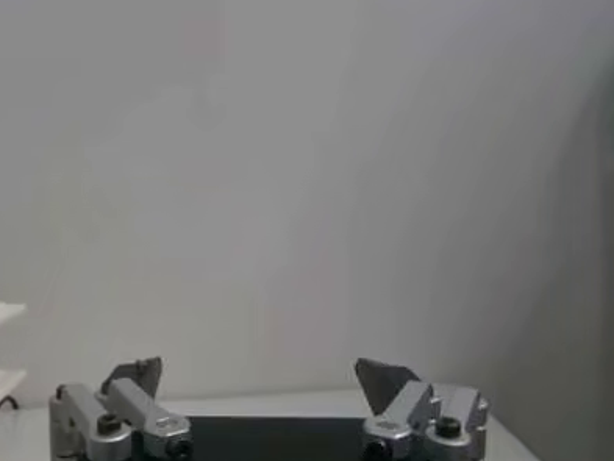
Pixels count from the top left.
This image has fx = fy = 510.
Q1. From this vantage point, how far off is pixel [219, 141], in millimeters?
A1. Its depth is about 659 mm.

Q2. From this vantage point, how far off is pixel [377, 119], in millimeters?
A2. Its depth is about 672 mm.

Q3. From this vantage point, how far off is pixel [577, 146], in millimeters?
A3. Its depth is about 694 mm.

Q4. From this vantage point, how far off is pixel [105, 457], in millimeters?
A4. Its depth is about 131 mm.

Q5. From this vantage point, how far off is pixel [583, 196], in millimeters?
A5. Its depth is about 699 mm.

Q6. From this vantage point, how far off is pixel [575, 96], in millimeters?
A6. Its depth is about 690 mm.

